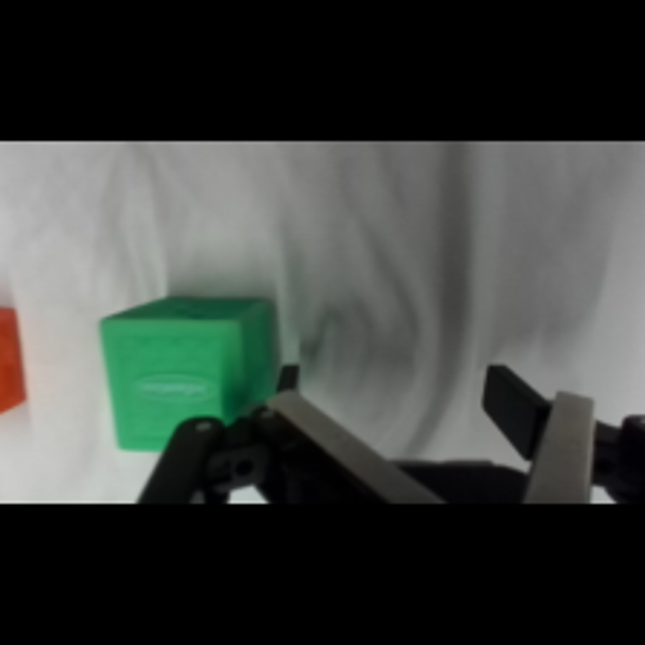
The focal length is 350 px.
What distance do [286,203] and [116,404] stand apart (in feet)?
0.360

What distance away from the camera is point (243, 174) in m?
0.159

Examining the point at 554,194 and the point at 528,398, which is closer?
the point at 528,398

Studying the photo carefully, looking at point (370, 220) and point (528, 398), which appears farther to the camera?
point (370, 220)

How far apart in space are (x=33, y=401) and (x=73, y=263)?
82 millimetres

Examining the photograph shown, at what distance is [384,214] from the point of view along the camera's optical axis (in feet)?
0.519

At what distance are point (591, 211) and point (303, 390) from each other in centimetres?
15.4

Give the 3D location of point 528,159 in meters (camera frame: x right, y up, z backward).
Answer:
(0.088, 0.072, -0.150)

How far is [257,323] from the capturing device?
0.150 metres

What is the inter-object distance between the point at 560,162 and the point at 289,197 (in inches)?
4.65

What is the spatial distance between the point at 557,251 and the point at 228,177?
15.3 centimetres

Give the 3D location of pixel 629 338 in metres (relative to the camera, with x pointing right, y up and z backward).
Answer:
(0.142, -0.005, -0.162)

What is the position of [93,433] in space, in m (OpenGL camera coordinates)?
(-0.126, -0.059, -0.191)

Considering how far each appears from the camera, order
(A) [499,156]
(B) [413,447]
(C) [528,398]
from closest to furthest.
(C) [528,398] → (A) [499,156] → (B) [413,447]

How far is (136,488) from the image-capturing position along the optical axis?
0.196 meters

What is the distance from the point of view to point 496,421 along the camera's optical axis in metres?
0.136

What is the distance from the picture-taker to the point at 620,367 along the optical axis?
0.542 ft

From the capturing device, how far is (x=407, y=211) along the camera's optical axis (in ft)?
0.516

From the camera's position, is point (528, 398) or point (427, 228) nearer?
point (528, 398)

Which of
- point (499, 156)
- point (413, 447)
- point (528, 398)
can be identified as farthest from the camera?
point (413, 447)

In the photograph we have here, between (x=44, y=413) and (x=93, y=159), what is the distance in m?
0.137

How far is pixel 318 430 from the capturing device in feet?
0.295

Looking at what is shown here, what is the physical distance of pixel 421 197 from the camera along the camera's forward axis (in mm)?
156
